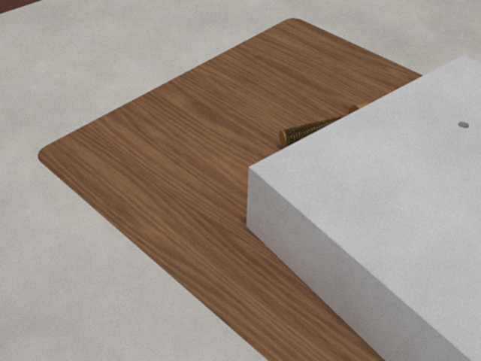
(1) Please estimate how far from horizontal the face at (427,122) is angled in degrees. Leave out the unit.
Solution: 0
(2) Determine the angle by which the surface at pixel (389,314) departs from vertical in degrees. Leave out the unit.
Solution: 0
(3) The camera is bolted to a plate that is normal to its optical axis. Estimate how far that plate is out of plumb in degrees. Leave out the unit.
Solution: 44
